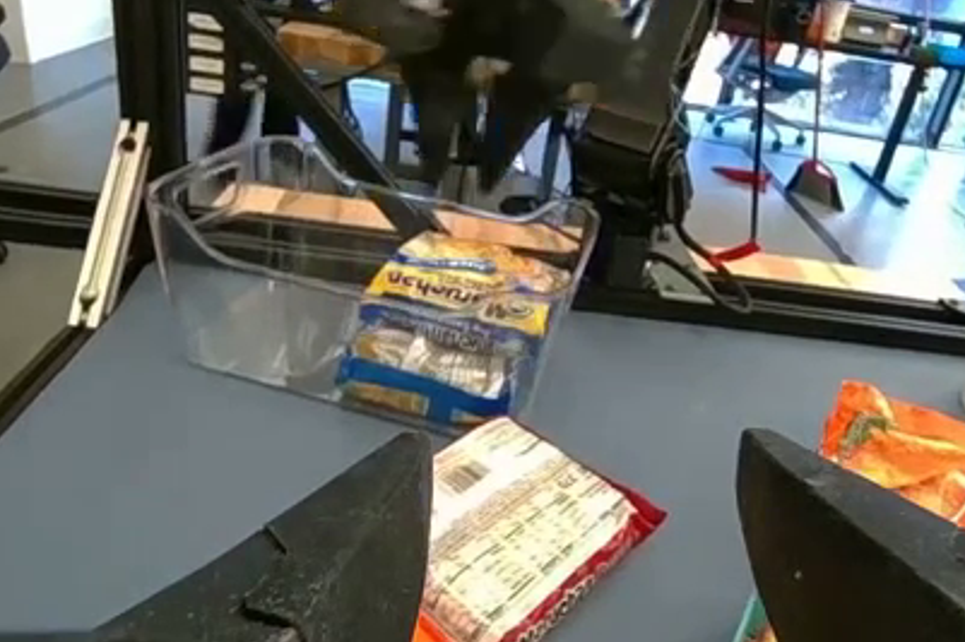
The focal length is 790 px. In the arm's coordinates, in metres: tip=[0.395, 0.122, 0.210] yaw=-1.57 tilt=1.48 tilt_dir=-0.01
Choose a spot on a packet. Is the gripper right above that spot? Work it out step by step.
Packet: at (537, 522)
Going straight down, the gripper lands: below the image
Gap right in the image ≈ 0.016 m
Gap up in the image ≈ 0.203 m
Image right, in the arm's axes = (cos(yaw), sin(yaw)) = (cos(-1.57), sin(-1.57)) = (0.001, -1.000)
Image up, in the arm's axes = (-sin(yaw), cos(yaw)) = (1.000, 0.001)
Move = gap right × image right + gap up × image up = 0.016 × (0.001, -1.000) + 0.203 × (1.000, 0.001) = (0.203, -0.016) m
New position = tip + move = (0.395, 0.122) + (0.203, -0.016) = (0.598, 0.106) m
Distance to move = √(0.203² + (-0.016)²) = 0.204 m
Lined up (within 0.02 m)? 0.204 ≥ 0.02, so no
